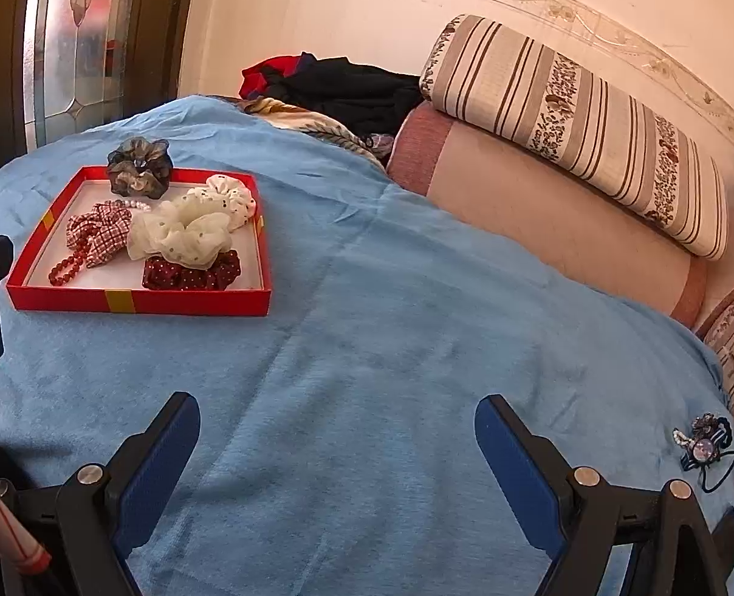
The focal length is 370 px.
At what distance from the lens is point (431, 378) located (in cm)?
35.2

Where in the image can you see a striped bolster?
(575,129)

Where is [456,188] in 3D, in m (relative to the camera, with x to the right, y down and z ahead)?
(0.178, -0.216, 0.703)

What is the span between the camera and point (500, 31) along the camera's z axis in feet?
2.041

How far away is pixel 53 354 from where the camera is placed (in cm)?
22.6

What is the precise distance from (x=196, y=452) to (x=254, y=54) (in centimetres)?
120.3

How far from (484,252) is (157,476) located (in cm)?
58.4

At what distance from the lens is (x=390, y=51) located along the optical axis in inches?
33.74

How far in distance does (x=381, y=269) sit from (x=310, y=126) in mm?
454

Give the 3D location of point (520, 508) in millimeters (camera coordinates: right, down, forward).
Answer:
(40, 54, 79)

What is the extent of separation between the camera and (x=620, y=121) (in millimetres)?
580

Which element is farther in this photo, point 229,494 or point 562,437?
point 562,437

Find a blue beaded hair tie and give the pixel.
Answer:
(706, 448)

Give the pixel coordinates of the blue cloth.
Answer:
(405, 299)

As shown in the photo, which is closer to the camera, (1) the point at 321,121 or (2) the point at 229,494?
(2) the point at 229,494

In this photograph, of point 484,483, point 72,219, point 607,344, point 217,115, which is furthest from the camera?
point 217,115

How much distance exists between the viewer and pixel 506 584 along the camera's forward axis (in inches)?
7.93

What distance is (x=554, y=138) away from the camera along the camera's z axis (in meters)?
0.575

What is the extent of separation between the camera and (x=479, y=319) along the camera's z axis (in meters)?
0.444

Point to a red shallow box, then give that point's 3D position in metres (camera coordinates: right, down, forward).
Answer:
[198,301], at (-0.146, 0.003, 0.303)

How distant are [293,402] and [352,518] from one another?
0.103 metres
